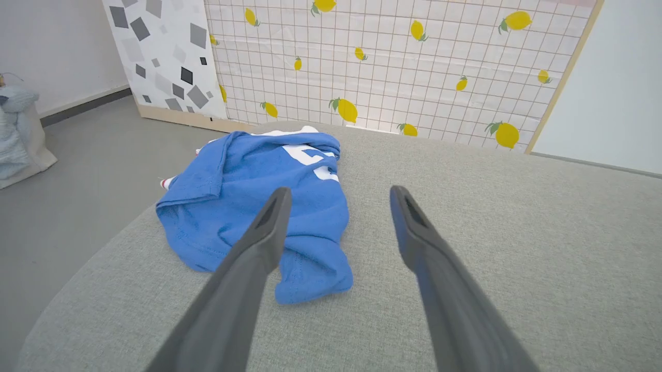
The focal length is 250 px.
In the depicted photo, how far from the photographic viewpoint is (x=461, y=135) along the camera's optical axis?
856 mm

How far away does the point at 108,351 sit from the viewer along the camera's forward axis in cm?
18.3

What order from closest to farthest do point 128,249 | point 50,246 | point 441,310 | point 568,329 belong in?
1. point 441,310
2. point 568,329
3. point 128,249
4. point 50,246

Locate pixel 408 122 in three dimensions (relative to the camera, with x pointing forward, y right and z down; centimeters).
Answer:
(88.4, 27.7, -19.2)

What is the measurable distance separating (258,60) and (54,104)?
3.641ft

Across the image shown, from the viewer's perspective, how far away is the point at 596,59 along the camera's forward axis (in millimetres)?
751

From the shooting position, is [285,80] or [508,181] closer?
[508,181]

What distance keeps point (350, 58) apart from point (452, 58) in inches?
12.02

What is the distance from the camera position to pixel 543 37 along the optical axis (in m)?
0.653

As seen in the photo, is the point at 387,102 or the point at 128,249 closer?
the point at 128,249

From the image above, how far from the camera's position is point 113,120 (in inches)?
49.88

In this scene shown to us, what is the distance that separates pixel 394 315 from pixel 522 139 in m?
0.866

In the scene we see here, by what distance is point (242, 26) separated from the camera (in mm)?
854

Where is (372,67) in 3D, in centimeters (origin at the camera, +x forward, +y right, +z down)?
(81.8, 14.0, -35.3)

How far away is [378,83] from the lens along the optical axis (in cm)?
84.1

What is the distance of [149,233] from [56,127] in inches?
58.73

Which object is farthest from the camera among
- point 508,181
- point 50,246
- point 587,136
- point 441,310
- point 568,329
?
point 587,136

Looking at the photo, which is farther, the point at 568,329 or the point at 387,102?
the point at 387,102

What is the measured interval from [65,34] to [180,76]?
2.260 ft

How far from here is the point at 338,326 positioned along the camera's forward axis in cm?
19.4

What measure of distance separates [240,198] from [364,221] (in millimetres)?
135

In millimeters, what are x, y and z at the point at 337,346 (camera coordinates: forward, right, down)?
(183, 6, 124)

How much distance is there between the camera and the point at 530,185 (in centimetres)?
33.1
